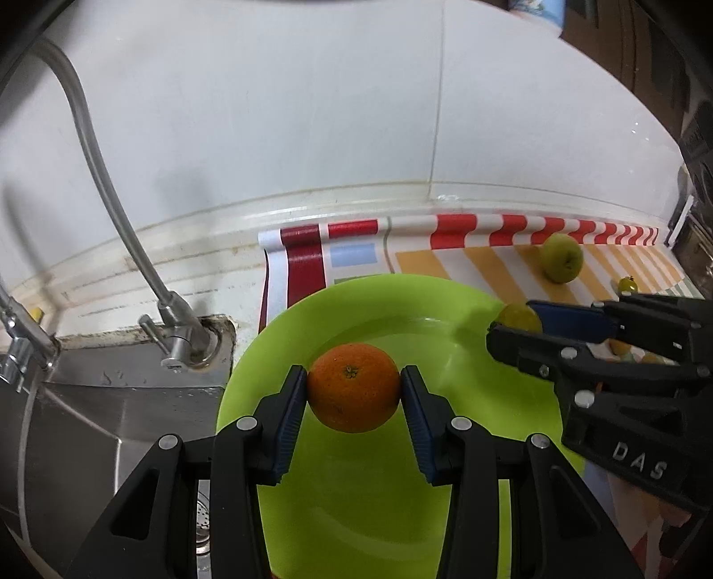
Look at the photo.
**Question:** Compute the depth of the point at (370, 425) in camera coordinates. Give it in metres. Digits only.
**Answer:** 0.104

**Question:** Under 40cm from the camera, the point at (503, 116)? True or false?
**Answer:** True.

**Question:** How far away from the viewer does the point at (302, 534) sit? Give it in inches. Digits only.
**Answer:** 3.6

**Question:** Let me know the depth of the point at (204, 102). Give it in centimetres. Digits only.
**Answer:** 14.0

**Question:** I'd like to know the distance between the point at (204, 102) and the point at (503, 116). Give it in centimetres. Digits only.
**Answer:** 24.8

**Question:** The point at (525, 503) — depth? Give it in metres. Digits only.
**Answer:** 0.047

